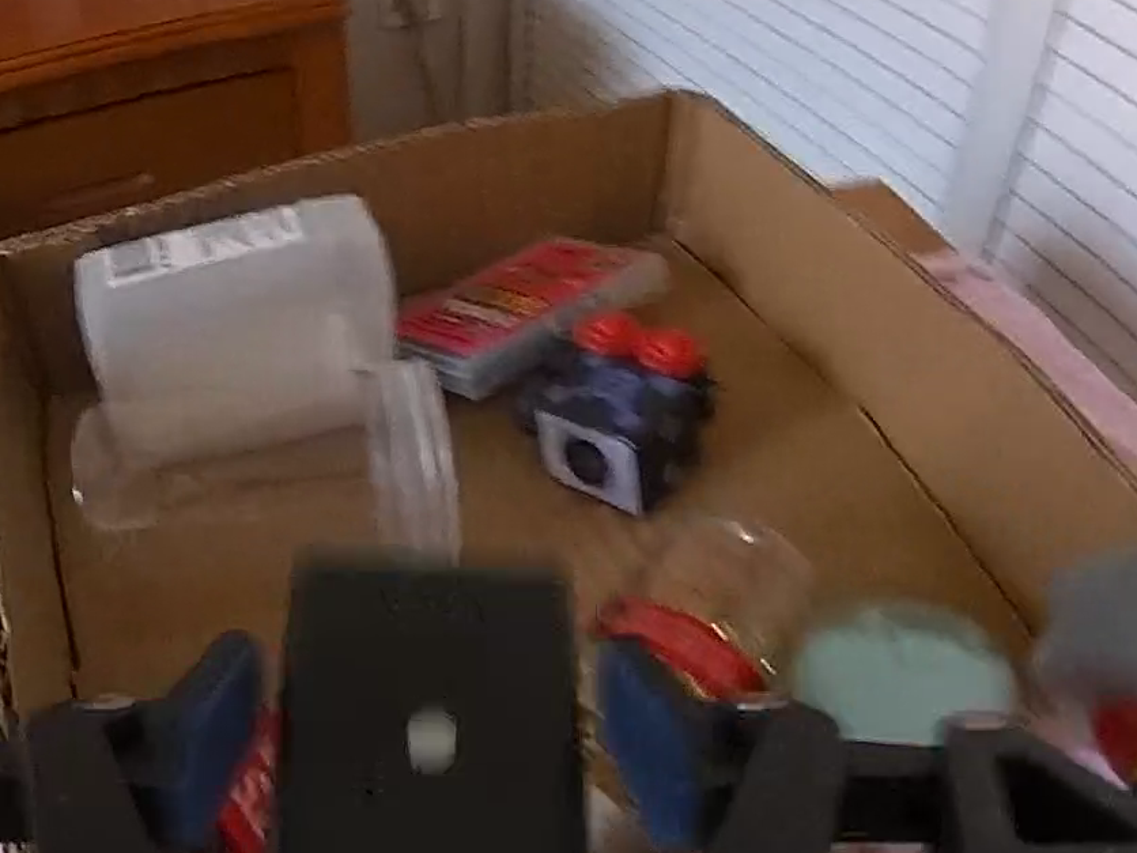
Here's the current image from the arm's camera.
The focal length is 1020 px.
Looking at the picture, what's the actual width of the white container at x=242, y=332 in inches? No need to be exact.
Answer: 3 inches
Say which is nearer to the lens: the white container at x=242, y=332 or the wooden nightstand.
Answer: the white container
